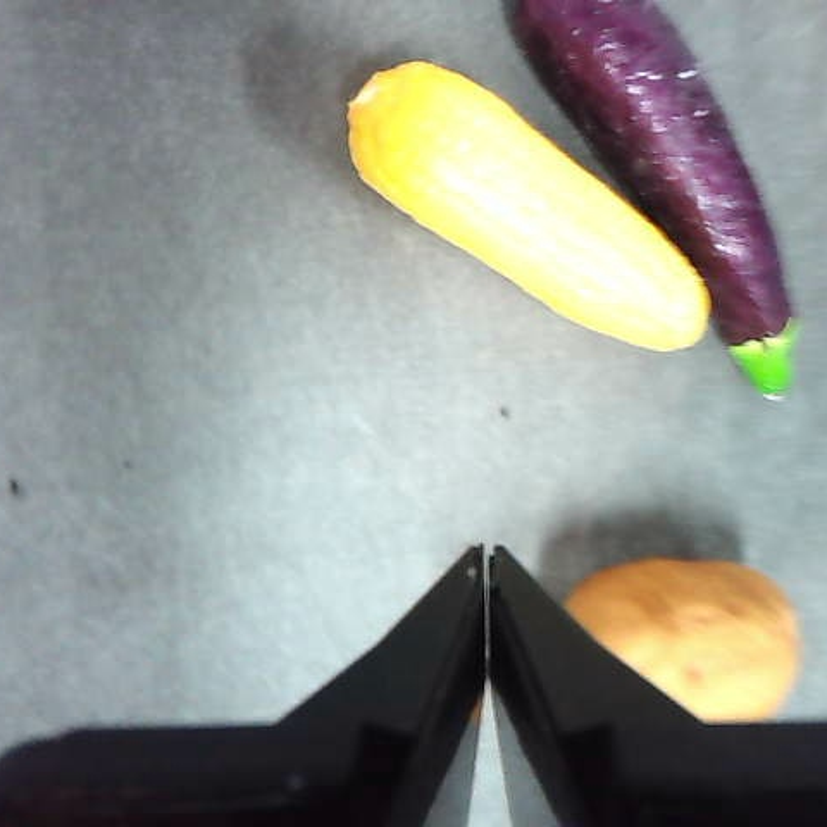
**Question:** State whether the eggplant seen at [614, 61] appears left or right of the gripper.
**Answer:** Right

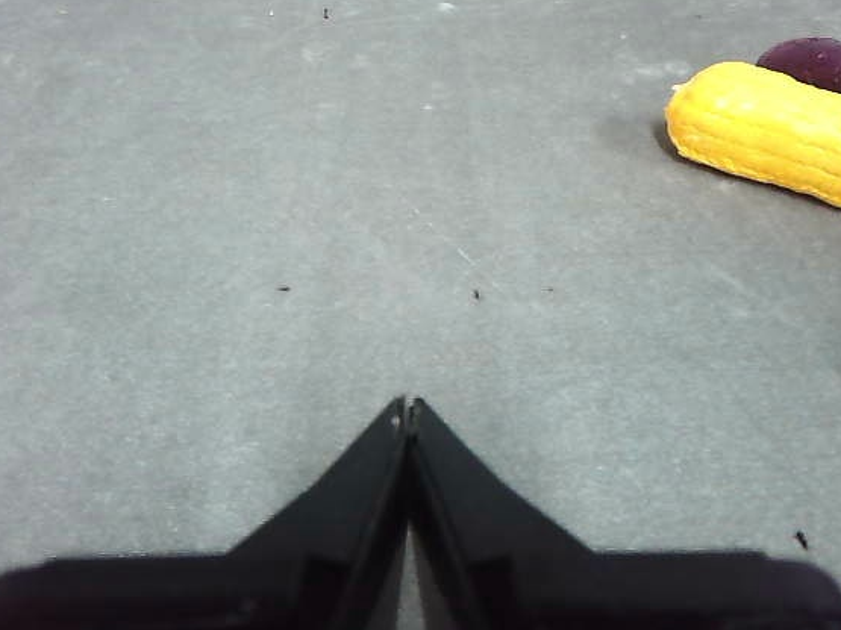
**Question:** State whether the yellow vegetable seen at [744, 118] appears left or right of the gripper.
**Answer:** Right

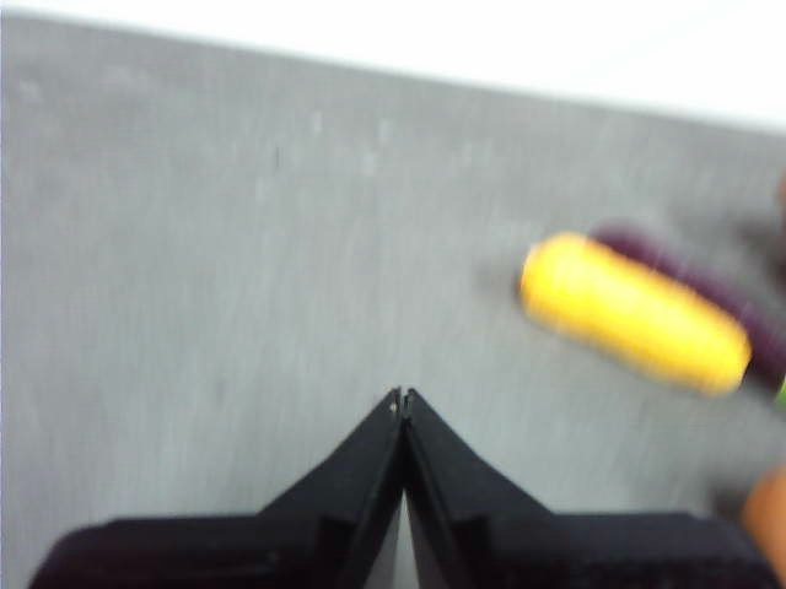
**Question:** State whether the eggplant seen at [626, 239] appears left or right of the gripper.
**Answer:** Right

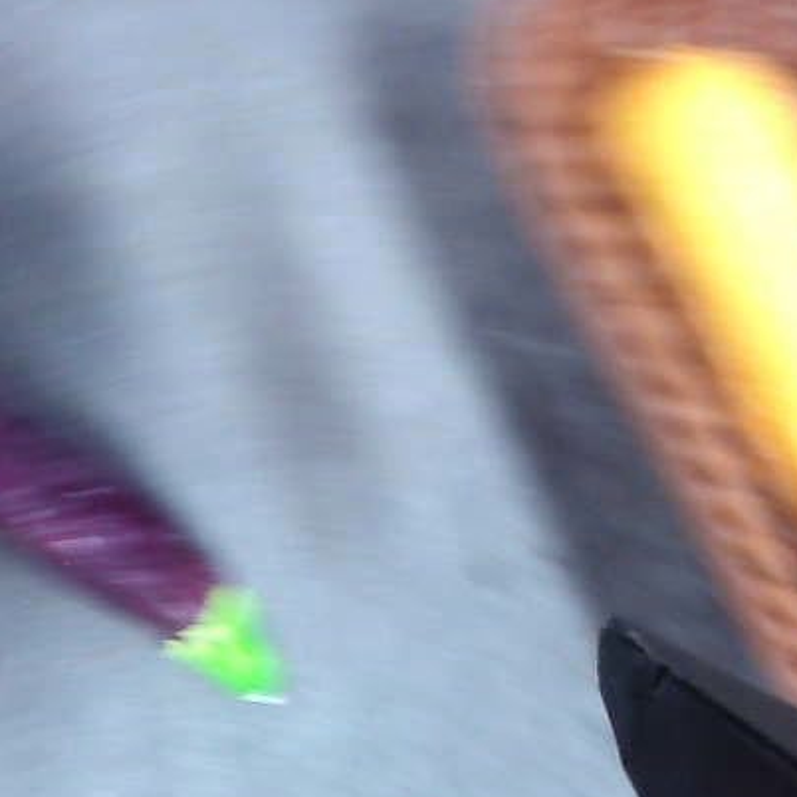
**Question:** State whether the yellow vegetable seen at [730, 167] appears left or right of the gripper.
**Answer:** Right

